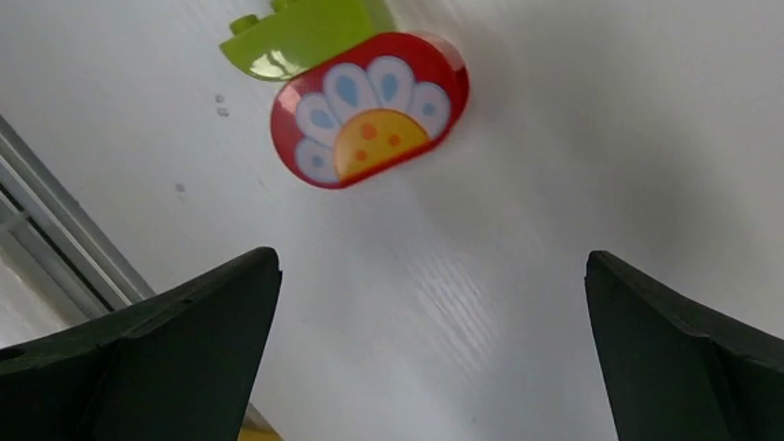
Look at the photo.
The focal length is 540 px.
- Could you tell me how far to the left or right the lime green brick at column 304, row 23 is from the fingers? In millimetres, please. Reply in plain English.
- Compared with the fingertips, the lime green brick at column 304, row 23 sits off to the side by 38 millimetres left.
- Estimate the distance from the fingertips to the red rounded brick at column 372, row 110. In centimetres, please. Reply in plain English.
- The distance separating the red rounded brick at column 372, row 110 from the fingertips is 5.0 centimetres.
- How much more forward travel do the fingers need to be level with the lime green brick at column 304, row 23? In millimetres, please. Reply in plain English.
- In the gripper's forward direction, the gap from the tips to the lime green brick at column 304, row 23 measures 60 millimetres.
